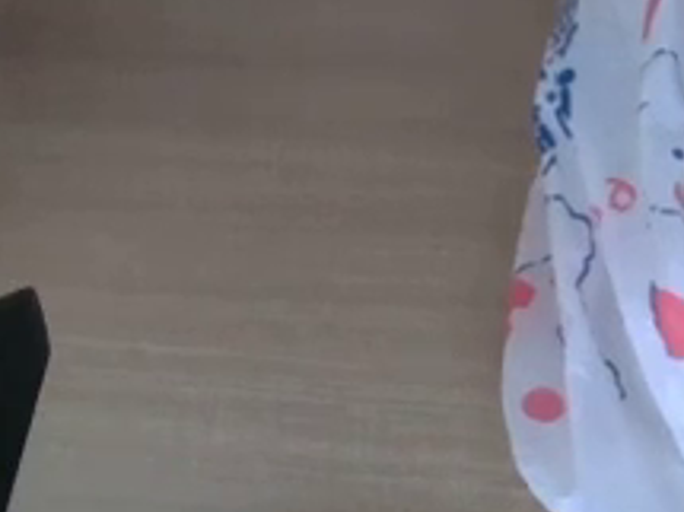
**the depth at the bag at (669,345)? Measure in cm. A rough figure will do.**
About 37 cm.

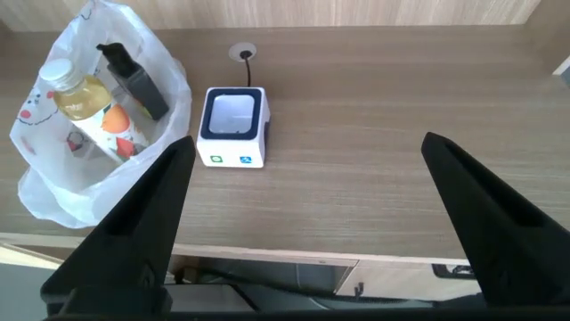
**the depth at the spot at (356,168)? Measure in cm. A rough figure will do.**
About 44 cm.

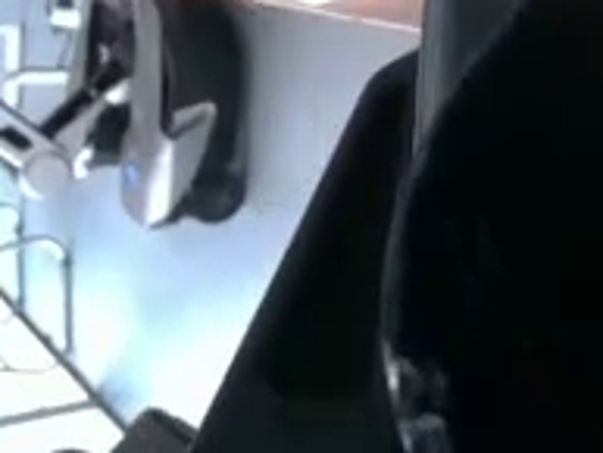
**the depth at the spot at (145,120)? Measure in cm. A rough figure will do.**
About 223 cm.

